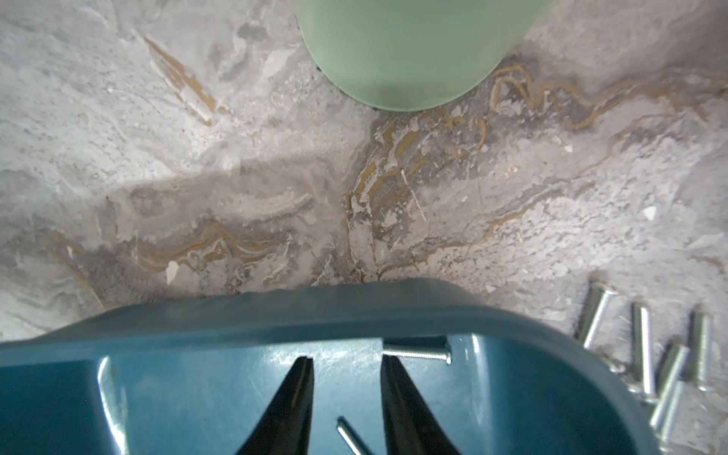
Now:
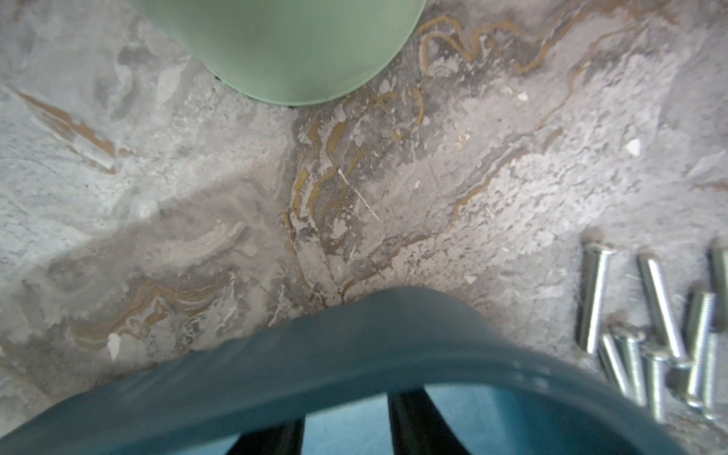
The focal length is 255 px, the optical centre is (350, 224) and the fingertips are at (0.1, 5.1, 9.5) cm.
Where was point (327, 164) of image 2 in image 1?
[393, 163]
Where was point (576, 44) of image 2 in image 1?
[622, 116]
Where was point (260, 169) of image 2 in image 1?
[335, 153]
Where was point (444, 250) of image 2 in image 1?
[474, 258]
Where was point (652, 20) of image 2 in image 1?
[688, 113]
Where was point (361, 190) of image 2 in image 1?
[416, 192]
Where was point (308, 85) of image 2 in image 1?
[395, 93]
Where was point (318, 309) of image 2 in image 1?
[356, 283]
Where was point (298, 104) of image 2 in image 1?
[381, 107]
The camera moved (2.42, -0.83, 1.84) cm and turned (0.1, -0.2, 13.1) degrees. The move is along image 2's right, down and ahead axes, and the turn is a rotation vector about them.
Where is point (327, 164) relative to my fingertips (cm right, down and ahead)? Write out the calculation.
Match in image 1: (393, 163)
Lens distortion: small
With the camera's turn undone = (393, 163) rotated by (-0.1, 0.2, -13.1) degrees = (379, 155)
Parallax in x = 379 - 327 = 52 px
Pixels from centre = 379 - 350 = 29 px
Depth = (focal length * move right - pixels from centre * move ahead) / parallax = (255 * 2.42 - 29 * 1.84) / 52 = (617.1 - 53.36) / 52 = 563.74 / 52 = 10.8 cm
Right of the camera = (x - centre x) * depth / focal length = (327 - 350) * 10.8 / 255 = -1.0 cm
Down from the camera = (y - centre y) * depth / focal length = (164 - 224) * 10.8 / 255 = -2.5 cm
Offset = (right, down, depth) - fingertips = (-1.0, -2.5, 10.8) - (0.1, 5.1, 9.5) = (-1.1, -7.6, 1.3) cm
If I closed now, would that point be between the fingertips? no
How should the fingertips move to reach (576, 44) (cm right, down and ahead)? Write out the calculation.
Match in image 1: (622, 116)
Lens distortion: small, but non-square pixels can throw off triangulation
Depth ≈ 9.5 cm
Right of the camera ≈ 8.5 cm
Down from the camera ≈ -6.3 cm
Offset = (right, down, depth) - fingertips = (8.5, -6.3, 9.5) - (0.1, 5.1, 9.5) = (8.4, -11.4, 0.0) cm
If I closed now, would that point be between the fingertips? no
